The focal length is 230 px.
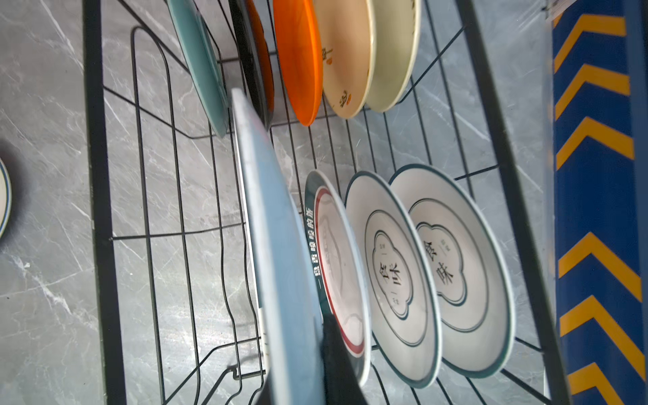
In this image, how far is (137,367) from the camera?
0.293 meters

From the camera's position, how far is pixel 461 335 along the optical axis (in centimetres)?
19.0

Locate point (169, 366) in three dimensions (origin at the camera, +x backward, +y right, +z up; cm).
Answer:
(-29.4, -18.9, -20.7)

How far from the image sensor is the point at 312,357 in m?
0.070

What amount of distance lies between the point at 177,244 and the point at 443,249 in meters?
0.323

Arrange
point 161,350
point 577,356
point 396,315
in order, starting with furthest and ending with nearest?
point 577,356, point 161,350, point 396,315

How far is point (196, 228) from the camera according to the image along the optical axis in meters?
0.313

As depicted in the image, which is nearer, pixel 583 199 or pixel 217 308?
pixel 217 308

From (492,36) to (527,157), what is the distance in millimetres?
187

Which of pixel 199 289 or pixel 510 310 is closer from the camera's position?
pixel 510 310

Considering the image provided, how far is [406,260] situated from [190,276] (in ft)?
0.906

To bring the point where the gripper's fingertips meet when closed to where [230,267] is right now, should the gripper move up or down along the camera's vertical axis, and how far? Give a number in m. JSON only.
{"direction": "down", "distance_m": 0.039}

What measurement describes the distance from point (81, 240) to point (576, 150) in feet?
2.429

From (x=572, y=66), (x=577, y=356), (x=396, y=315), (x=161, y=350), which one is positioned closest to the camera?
(x=396, y=315)

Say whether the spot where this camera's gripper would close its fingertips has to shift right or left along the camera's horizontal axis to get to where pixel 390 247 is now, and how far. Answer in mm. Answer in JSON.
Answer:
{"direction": "right", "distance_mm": 70}

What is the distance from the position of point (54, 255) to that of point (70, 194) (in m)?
0.079

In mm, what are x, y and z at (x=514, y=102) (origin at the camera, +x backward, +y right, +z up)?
(-347, 303, 135)

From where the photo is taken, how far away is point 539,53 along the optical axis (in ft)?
1.171

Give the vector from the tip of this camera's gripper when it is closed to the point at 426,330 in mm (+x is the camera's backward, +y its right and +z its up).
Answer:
(-73, 83, -42)

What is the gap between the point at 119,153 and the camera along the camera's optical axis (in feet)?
1.058

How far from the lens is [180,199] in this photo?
31.4 centimetres

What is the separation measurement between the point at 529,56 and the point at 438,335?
0.443m

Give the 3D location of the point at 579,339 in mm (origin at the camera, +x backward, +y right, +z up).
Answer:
(-325, 378, -192)

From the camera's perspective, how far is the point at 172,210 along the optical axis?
1.033 ft

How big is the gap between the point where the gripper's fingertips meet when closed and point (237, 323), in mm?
255

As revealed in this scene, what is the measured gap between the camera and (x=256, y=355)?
0.975 feet

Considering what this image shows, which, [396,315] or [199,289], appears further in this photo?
[199,289]
